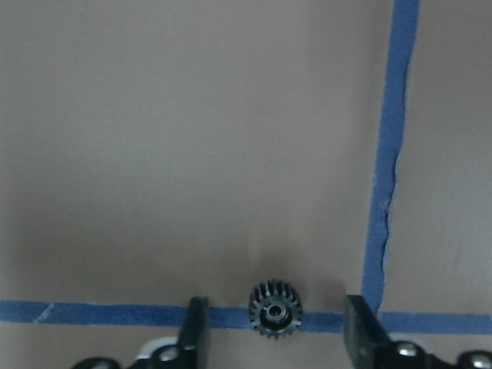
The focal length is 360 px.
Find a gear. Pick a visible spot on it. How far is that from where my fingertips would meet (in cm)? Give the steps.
Where the fingertips would meet: at (275, 313), depth ≈ 16.0 cm
Gear: at (275, 309), depth ≈ 15.0 cm
Ahead = object depth − fingertip depth = 15.0 − 16.0 = -1.0 cm
Right of the fingertips ≈ -0.1 cm
Down from the fingertips ≈ -0.6 cm
Distance = √(ahead² + right² + down²) = √((-1.0)² + (-0.1)² + (-0.6)²) = 1.2 cm
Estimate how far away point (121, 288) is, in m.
0.15
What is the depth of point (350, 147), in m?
0.14
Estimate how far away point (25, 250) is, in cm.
14.9
